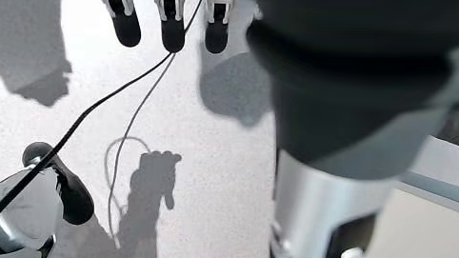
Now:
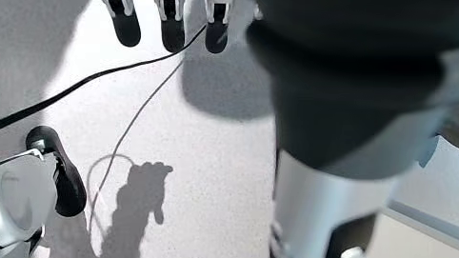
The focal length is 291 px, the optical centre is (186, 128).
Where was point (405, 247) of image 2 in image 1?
[408, 212]
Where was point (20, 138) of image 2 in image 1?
[18, 156]
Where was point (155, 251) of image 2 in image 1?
[168, 244]
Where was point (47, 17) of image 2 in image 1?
[24, 30]
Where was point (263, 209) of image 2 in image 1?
[267, 190]
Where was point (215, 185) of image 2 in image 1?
[218, 173]
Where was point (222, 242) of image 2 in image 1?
[231, 227]
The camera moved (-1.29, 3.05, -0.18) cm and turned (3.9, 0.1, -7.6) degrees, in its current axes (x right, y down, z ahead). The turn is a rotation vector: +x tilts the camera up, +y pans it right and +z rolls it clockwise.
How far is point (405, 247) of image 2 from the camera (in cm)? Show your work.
In image 1: (408, 212)
Lens distortion: too large to triangulate
Depth by eye ≈ 55.0 cm
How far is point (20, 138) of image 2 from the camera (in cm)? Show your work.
In image 1: (18, 156)
Lens distortion: small
With the camera's turn undone = (18, 156) rotated by (-3.9, -0.1, 7.6) degrees = (13, 153)
Parallax in y = 153 - 138 = 15 px
Pixels from centre = 153 - 128 = 25 px
Depth = (focal length * move down - pixels from centre * move ahead) / parallax = (291 * 3.05 - 25 * (-0.18)) / 15 = (887.55 - (-4.5)) / 15 = 892.05 / 15 = 59.5 cm
